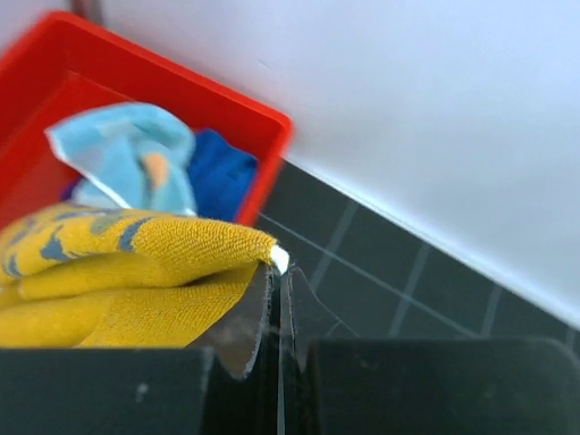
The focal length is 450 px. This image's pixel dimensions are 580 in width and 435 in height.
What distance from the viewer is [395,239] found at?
55.0 cm

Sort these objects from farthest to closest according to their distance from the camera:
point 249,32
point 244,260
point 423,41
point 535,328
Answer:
point 535,328, point 249,32, point 423,41, point 244,260

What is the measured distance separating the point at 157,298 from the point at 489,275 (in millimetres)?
509

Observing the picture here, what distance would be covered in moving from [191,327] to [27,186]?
16.30 inches

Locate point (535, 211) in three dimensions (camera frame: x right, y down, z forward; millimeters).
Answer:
(257, -6, 464)

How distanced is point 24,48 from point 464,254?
21.49 inches

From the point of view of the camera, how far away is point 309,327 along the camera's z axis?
0.303ft

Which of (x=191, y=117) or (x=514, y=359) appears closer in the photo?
(x=514, y=359)

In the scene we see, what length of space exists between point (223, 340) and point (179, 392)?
5.5cm

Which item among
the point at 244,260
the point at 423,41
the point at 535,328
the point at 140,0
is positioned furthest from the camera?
the point at 535,328

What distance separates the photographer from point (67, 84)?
0.527 meters

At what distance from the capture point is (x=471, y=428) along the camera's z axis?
0.030 m

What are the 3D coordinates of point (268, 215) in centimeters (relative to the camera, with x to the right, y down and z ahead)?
(-2.5, -0.2, 52.1)

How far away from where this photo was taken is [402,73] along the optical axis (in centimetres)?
41.1

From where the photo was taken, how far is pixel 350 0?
0.380m

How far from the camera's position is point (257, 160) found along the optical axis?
48.3 cm

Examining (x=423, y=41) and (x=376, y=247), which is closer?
(x=423, y=41)

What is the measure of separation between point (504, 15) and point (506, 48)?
0.027 meters

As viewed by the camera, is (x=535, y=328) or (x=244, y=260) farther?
(x=535, y=328)

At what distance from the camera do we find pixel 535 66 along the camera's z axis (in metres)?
0.353

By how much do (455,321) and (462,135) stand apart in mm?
222

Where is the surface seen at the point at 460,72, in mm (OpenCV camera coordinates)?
(147, -125, 385)

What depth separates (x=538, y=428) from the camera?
30 mm
